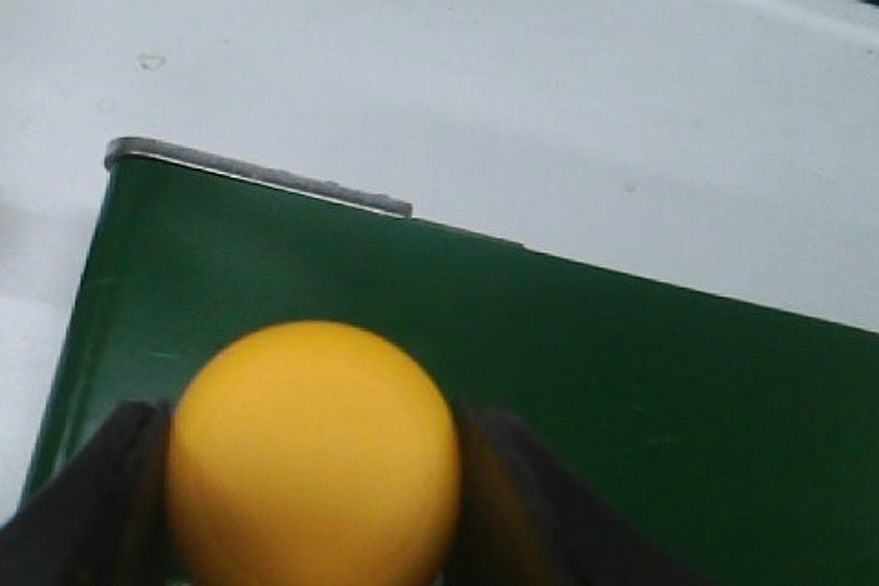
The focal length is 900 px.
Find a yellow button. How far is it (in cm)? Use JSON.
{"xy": [315, 455], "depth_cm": 11.4}
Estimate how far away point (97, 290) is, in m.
0.220
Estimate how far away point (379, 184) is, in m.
0.318
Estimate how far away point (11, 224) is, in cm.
28.9
